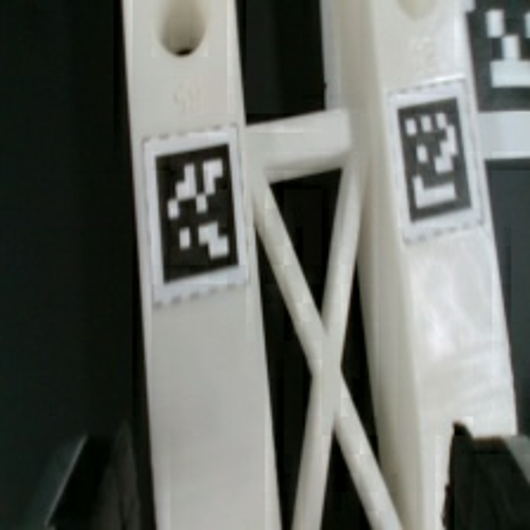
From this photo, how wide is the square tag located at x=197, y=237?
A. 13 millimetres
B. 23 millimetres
B
